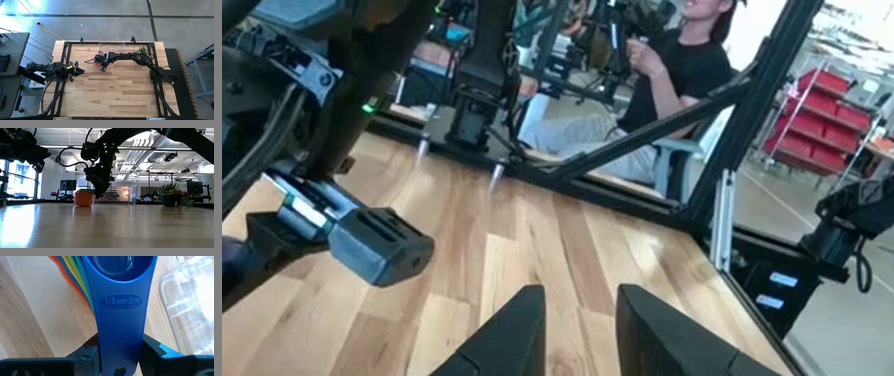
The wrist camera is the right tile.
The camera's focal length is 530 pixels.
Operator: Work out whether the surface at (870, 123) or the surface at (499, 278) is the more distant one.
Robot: The surface at (870, 123)
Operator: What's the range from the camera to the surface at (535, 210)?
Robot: 0.678 m
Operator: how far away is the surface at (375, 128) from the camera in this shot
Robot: 0.736 m
